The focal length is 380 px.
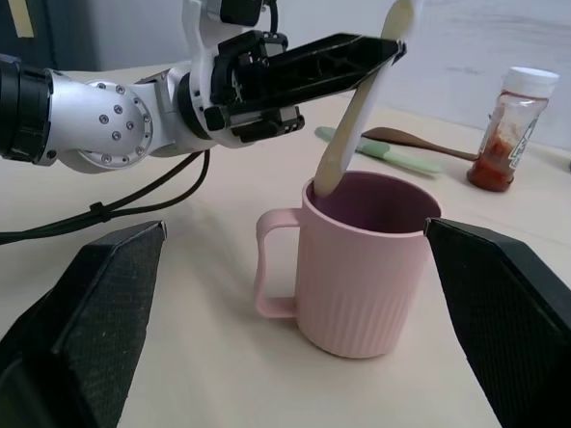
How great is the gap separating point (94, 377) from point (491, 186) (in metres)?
0.518

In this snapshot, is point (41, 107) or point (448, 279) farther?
point (41, 107)

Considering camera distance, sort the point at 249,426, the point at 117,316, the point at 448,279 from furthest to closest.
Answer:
the point at 249,426 → the point at 448,279 → the point at 117,316

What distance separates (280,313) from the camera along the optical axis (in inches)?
9.89

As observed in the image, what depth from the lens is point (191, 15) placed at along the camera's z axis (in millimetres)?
227

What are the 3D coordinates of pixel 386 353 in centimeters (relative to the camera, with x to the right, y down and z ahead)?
(6.4, 8.9, 24.2)

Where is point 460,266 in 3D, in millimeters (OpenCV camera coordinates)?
(39, 12, 86)

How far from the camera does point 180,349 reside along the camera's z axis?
0.231m

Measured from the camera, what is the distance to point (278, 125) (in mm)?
240

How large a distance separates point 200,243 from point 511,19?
0.682m

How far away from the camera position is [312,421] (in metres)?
0.200

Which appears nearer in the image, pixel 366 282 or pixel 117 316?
pixel 117 316

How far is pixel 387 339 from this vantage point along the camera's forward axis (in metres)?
0.233

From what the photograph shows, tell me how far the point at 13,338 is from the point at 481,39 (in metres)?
0.826

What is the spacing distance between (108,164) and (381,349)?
8.46 inches

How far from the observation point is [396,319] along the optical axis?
226 mm

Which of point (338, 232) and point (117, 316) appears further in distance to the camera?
point (338, 232)

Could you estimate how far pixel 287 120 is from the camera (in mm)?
245

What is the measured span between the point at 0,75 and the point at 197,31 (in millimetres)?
111

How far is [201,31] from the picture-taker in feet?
0.754

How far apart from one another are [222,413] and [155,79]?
222 mm

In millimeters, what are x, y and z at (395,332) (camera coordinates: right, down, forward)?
(68, 73, 235)

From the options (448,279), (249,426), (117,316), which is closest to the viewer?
(117,316)
